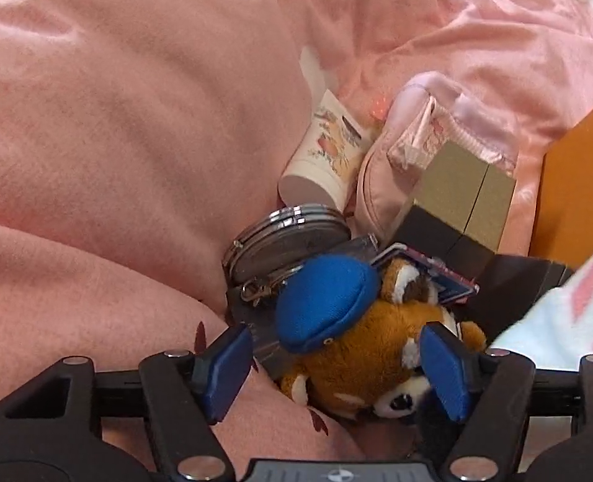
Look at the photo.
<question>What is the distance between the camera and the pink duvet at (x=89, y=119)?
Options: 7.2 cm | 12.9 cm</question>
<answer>12.9 cm</answer>
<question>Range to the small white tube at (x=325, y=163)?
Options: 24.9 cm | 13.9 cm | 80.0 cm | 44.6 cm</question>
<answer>24.9 cm</answer>
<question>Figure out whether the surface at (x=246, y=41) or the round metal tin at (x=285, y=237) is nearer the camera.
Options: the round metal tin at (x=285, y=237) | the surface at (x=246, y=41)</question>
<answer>the surface at (x=246, y=41)</answer>
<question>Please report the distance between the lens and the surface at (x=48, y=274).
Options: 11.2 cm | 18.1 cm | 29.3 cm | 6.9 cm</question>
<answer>11.2 cm</answer>
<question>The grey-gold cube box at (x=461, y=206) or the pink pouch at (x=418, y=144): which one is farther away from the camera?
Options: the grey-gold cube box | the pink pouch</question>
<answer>the pink pouch</answer>
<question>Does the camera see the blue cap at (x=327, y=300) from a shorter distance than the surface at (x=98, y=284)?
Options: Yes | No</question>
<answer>No</answer>
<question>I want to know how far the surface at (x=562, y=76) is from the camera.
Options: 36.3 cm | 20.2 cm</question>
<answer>36.3 cm</answer>
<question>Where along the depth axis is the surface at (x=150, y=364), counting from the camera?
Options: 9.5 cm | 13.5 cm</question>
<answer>9.5 cm</answer>
